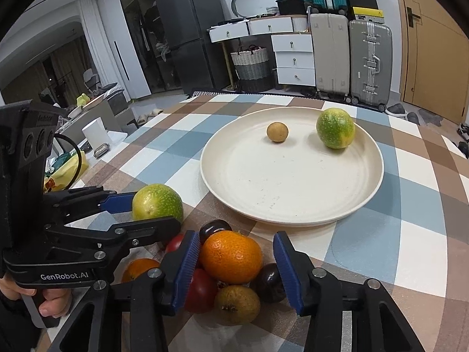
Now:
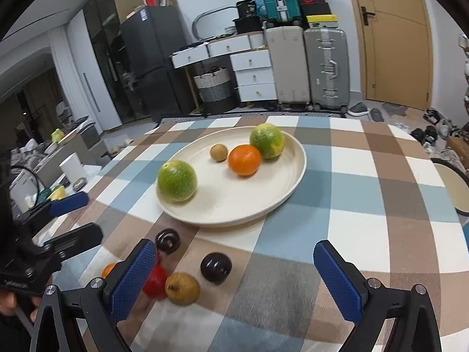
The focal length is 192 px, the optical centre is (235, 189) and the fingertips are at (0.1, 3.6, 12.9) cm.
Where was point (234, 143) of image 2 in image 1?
[291, 124]
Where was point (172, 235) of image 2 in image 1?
[223, 229]
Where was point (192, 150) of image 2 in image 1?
[242, 126]
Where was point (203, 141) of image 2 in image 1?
[256, 116]
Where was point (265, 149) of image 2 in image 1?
[333, 137]
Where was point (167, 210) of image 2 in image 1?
[216, 194]
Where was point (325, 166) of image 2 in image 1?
[392, 168]
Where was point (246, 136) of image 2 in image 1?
[305, 118]
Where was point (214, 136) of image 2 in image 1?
[268, 112]
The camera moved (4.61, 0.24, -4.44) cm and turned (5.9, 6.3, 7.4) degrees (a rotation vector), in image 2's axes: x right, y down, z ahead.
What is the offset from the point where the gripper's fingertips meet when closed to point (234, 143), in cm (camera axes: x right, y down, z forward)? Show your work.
In image 1: (291, 124)
Lens distortion: too large to triangulate
Estimated depth ≈ 33.3 cm
Right of the camera = (x − centre x) × depth ÷ focal length = (234 − 235) × 33.3 ÷ 192 = -0.2 cm
Down from the camera = (y − centre y) × depth ÷ focal length = (143 − 189) × 33.3 ÷ 192 = -8.0 cm
Offset = (right, down, depth) − fingertips = (-0.2, -8.0, 33.3) − (0.1, 3.6, 12.9) = (-0.3, -11.6, 20.4) cm
Between the fingers? no
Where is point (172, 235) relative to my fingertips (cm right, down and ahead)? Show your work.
In image 1: (223, 229)
Lens distortion: too large to triangulate
Estimated depth ≈ 19.2 cm
Right of the camera ≈ -6.7 cm
Down from the camera ≈ 4.9 cm
Offset = (right, down, depth) − fingertips = (-6.7, 4.9, 19.2) − (0.1, 3.6, 12.9) = (-6.8, 1.3, 6.3) cm
Between the fingers? no
